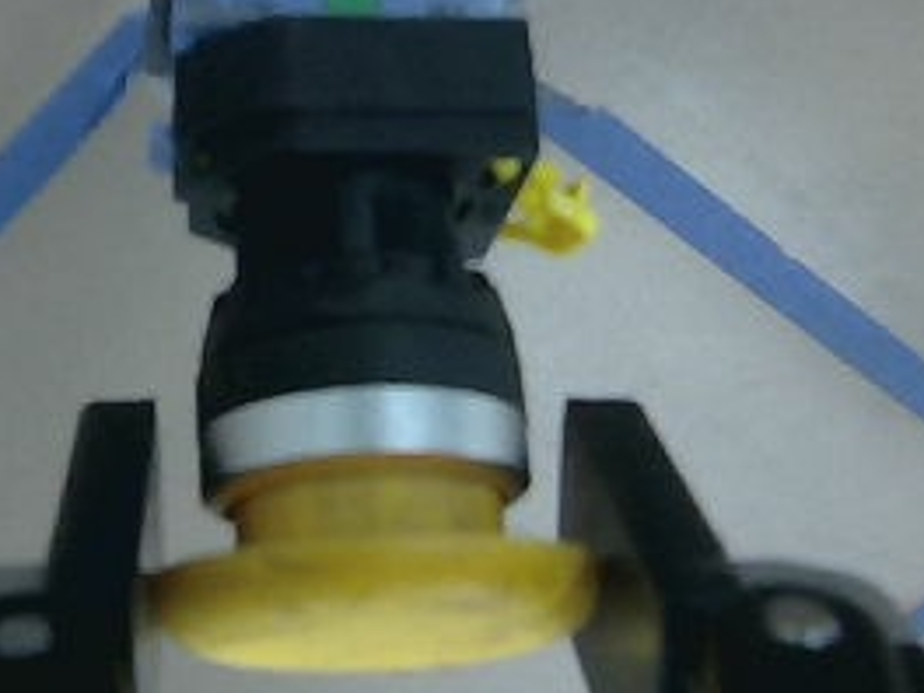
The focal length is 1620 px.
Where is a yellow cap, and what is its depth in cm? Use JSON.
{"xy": [376, 561], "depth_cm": 13.0}
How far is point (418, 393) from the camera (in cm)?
13.9
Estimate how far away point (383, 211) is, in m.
0.15
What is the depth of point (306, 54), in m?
0.15
